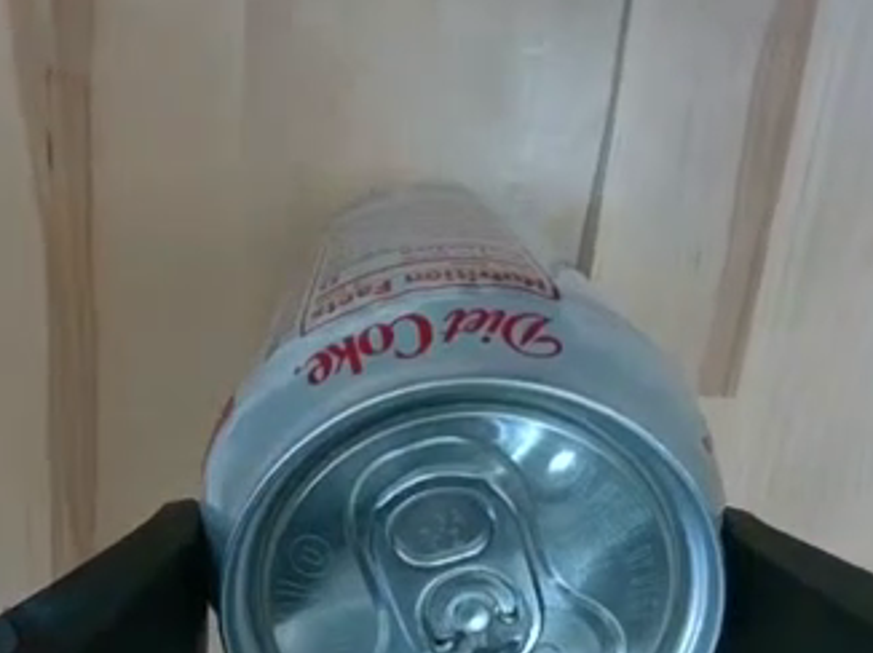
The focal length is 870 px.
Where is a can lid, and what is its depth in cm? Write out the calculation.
Position in the image: (475, 571)
Endpoints: (223, 595), (721, 595)
Span in the image = 721 - 223 = 498 px
Real span: about 5.3 cm
Distance from the camera = focal length * real span / span in the image = 870 * 5.3 / 498 = 9.3 cm
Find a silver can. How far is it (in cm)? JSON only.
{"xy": [464, 493], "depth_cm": 9.0}
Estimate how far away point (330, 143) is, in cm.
20.5
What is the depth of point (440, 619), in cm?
9.3
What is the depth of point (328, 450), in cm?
8.8
